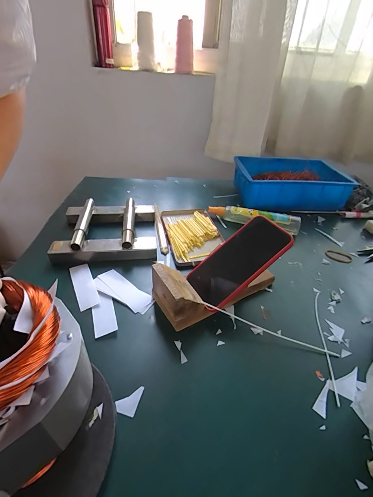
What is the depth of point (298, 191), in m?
0.69
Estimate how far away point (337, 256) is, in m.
0.53
